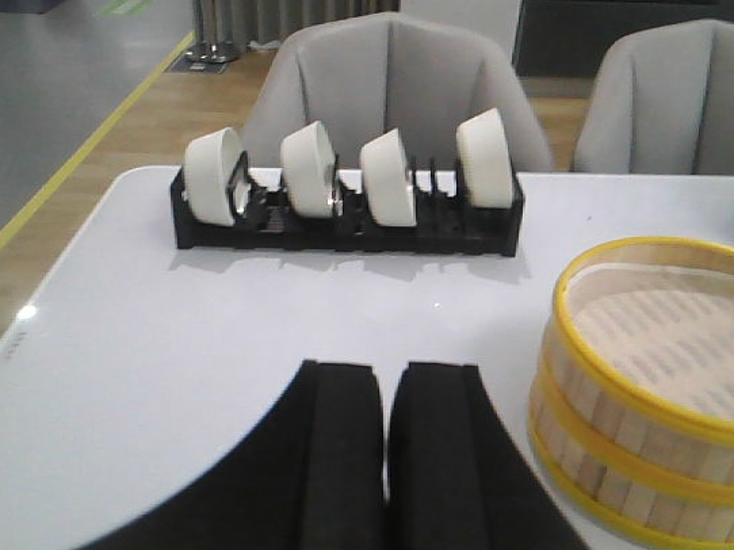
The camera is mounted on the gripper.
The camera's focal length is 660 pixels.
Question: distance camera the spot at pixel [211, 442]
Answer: The spot at pixel [211, 442] appears at a camera distance of 547 millimetres.

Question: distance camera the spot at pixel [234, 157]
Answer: The spot at pixel [234, 157] appears at a camera distance of 814 millimetres.

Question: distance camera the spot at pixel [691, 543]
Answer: The spot at pixel [691, 543] appears at a camera distance of 457 millimetres.

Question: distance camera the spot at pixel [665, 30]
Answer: The spot at pixel [665, 30] appears at a camera distance of 1092 millimetres.

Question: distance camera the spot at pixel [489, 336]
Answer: The spot at pixel [489, 336] appears at a camera distance of 664 millimetres.

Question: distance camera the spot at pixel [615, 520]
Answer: The spot at pixel [615, 520] appears at a camera distance of 479 millimetres.

